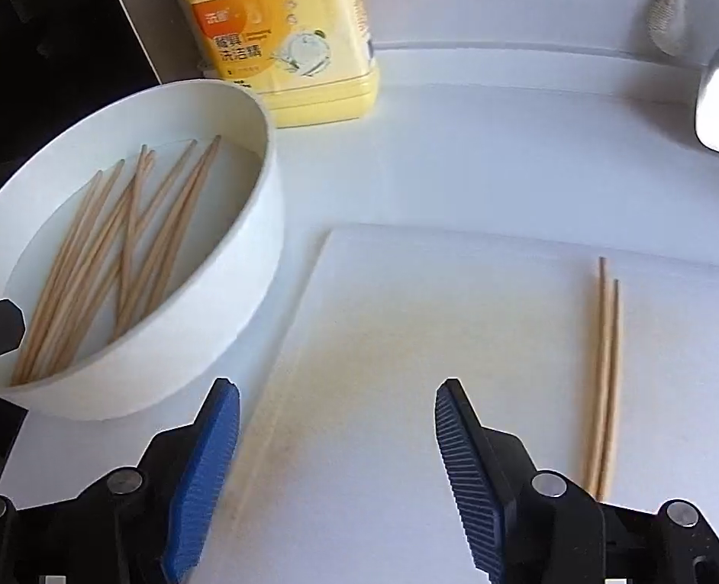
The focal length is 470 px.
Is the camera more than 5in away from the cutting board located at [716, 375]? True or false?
True
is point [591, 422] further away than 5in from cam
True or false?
True
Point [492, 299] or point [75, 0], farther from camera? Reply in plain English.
Probably point [75, 0].
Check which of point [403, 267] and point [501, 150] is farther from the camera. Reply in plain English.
I think point [501, 150].
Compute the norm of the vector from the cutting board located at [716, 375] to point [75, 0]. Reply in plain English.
About 22.1in.
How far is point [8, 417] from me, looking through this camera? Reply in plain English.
I'd say 11.0in.
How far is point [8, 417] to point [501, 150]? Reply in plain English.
Around 17.2in, point to point.
